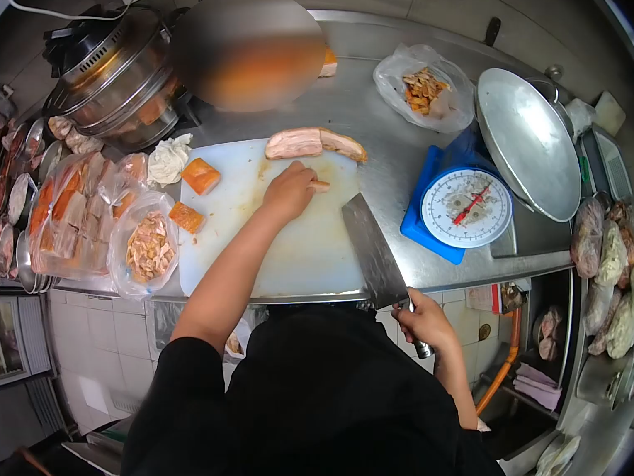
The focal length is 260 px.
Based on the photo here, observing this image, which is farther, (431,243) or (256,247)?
(431,243)

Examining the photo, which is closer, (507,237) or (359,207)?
(359,207)

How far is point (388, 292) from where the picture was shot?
0.447 metres

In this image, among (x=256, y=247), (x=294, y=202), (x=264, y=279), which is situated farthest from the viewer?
(x=264, y=279)

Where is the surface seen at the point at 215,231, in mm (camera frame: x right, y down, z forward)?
(-210, -15, 503)

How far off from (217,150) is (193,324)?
397 mm

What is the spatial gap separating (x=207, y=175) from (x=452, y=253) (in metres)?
0.577

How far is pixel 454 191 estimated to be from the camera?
1.459 ft

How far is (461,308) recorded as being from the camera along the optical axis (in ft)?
5.043

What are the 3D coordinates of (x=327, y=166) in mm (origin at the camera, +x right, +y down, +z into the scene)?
(23, -154, 535)

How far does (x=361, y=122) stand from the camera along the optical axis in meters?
0.604

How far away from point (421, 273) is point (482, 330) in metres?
1.463

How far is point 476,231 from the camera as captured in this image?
1.580 feet

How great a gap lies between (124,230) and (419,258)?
683mm

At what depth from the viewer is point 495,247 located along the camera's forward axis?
963 mm

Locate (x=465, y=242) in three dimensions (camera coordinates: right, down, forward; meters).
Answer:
(0.341, 0.010, 0.515)

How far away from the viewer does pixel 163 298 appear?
0.509m

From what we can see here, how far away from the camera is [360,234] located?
48.3cm

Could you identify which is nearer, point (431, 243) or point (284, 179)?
point (284, 179)

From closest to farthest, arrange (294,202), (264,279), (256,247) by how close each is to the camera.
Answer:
(256,247)
(294,202)
(264,279)

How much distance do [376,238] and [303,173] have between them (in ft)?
0.588

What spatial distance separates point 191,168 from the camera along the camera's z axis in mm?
470

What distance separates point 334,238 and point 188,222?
292 millimetres
